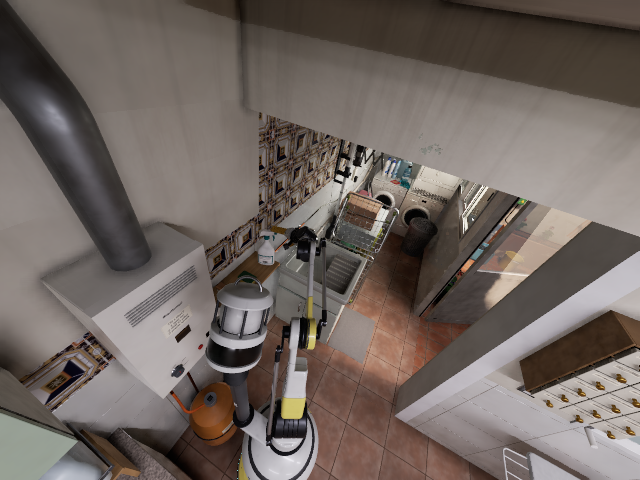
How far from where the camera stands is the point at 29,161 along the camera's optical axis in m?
0.487

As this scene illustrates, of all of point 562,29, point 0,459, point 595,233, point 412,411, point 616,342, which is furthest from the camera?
point 412,411

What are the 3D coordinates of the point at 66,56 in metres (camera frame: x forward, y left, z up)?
(0.474, 0.529, 0.383)

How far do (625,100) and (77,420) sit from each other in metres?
1.916

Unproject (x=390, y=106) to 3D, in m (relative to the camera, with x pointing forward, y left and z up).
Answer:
(0.723, -0.224, 0.425)

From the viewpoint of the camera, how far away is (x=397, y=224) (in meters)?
4.066

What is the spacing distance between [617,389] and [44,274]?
186.1cm

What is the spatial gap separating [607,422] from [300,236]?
145.2 centimetres

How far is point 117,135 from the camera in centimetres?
60.7

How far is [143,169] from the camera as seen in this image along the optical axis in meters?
0.700

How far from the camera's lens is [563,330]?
96.0 centimetres

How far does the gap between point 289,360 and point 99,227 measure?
0.649 metres

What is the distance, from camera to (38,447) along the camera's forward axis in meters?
0.448

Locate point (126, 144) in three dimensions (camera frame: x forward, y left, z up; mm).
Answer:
(633, 539, 266)

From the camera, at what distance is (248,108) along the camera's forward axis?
946 mm

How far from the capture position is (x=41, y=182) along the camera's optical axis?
20.32 inches

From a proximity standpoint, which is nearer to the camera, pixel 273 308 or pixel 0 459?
pixel 0 459

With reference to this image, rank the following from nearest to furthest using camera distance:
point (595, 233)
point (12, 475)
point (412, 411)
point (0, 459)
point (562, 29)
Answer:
point (0, 459) → point (12, 475) → point (562, 29) → point (595, 233) → point (412, 411)

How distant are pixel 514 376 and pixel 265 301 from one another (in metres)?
1.448

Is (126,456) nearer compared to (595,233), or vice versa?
(595,233)

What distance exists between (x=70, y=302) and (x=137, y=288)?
131 mm

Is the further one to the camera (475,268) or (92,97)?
(475,268)

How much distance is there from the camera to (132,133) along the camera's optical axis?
63.5 centimetres
